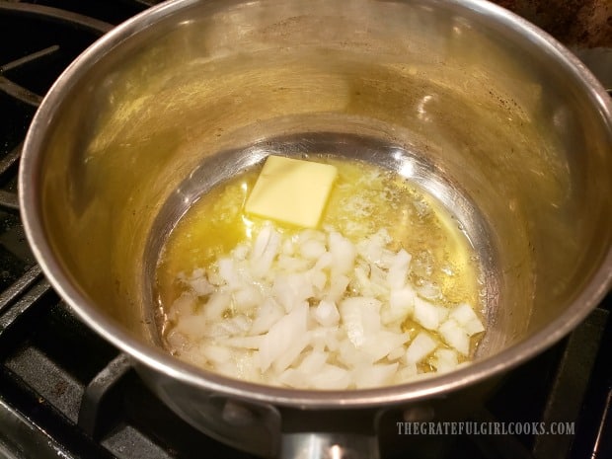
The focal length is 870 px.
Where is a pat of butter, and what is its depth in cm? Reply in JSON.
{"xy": [291, 191], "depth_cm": 36.9}
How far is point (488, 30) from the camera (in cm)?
32.1
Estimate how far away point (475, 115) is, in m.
0.35
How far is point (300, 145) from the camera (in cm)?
39.7
